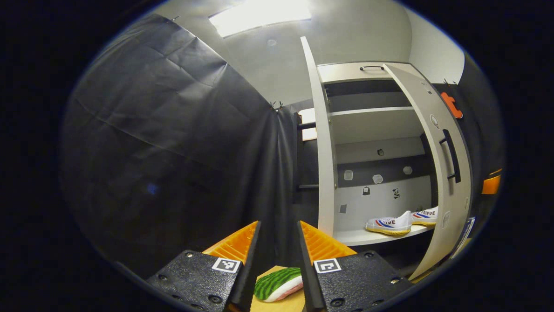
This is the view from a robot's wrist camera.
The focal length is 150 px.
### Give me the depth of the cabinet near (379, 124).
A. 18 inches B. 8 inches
A

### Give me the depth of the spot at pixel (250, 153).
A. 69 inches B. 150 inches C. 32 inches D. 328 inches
C

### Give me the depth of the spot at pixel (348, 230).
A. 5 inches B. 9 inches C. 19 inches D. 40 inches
C

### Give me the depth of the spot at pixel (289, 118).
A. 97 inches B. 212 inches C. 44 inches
C

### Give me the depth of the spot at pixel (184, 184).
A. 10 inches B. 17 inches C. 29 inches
B

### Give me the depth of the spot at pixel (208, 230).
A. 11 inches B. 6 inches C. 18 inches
C

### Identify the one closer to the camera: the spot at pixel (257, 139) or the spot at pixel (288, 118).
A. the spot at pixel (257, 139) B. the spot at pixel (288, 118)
A

